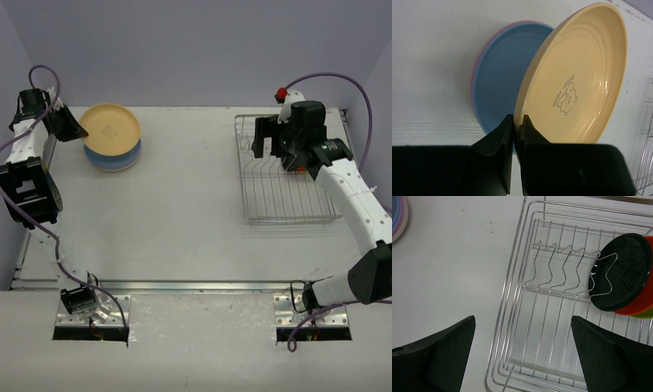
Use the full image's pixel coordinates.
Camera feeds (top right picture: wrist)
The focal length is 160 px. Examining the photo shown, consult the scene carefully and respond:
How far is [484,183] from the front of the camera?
0.053 metres

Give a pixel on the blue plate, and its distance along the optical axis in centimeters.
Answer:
(502, 73), 24.0 centimeters

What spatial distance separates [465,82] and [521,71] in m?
0.087

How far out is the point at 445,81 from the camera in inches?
8.70

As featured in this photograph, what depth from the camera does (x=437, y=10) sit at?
0.200 metres

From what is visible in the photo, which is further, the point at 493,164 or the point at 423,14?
the point at 423,14

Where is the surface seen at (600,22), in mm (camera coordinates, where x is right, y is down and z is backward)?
(78, -79, -161)

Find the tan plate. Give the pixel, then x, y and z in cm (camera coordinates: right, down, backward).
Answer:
(575, 73), at (5.9, -3.0, -18.0)

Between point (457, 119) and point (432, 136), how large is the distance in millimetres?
40

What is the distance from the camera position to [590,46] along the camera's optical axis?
17.9cm

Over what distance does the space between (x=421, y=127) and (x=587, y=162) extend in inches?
9.61

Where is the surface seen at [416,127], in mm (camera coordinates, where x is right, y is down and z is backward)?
(-147, 37, -215)

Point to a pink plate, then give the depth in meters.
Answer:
[478, 61], 0.210 meters

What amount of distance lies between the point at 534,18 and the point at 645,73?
15.76 inches

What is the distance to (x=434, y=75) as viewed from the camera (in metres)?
0.213

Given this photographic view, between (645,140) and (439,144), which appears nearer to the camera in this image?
(439,144)

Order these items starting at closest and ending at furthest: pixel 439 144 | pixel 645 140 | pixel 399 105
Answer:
pixel 399 105, pixel 439 144, pixel 645 140

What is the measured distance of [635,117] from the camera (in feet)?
1.593

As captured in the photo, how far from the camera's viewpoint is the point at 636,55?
424 mm

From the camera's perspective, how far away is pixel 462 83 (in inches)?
9.12
